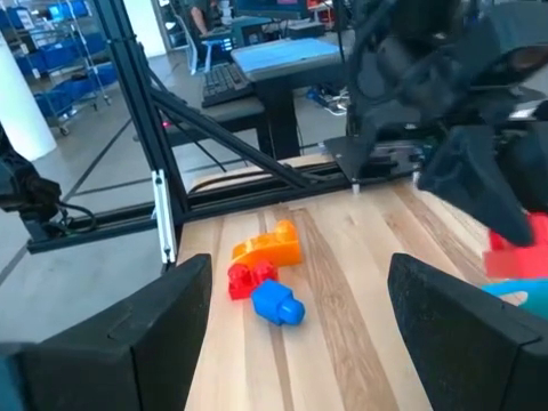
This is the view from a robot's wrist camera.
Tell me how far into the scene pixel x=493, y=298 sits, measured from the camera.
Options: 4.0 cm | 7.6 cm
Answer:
7.6 cm
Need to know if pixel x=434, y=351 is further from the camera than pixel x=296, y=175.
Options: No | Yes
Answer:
No
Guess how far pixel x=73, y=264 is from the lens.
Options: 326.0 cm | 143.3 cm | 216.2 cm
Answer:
216.2 cm
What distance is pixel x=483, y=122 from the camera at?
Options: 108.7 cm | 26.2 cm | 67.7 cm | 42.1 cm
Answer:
26.2 cm
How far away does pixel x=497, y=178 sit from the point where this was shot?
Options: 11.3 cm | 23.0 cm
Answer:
23.0 cm
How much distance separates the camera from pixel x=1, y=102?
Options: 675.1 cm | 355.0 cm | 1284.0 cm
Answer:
355.0 cm
